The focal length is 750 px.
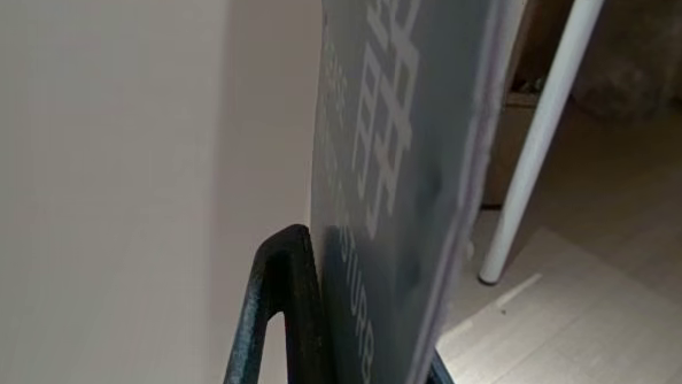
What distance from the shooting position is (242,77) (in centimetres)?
54.6

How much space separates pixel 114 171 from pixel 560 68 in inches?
36.06

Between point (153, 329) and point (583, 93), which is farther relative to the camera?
point (583, 93)

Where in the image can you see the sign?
(386, 146)

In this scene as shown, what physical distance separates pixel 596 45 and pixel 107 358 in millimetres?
1746

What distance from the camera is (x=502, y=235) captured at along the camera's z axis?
4.745 ft

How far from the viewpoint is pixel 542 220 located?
5.599ft

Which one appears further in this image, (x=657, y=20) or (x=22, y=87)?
(x=657, y=20)

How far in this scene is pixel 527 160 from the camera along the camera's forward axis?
1359 mm

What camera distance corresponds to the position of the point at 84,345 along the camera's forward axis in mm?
572

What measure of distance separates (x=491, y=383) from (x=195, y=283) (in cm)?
82.0

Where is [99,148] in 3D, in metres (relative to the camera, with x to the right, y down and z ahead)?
(-0.162, -0.028, 0.491)

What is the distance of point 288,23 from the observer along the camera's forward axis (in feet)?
1.795

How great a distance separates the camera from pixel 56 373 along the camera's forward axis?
0.568 m

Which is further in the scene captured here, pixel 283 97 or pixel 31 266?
pixel 283 97

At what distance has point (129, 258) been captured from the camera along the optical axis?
560mm

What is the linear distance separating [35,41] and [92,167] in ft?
0.328

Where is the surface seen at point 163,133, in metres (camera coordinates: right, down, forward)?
(-0.125, -0.040, 0.522)
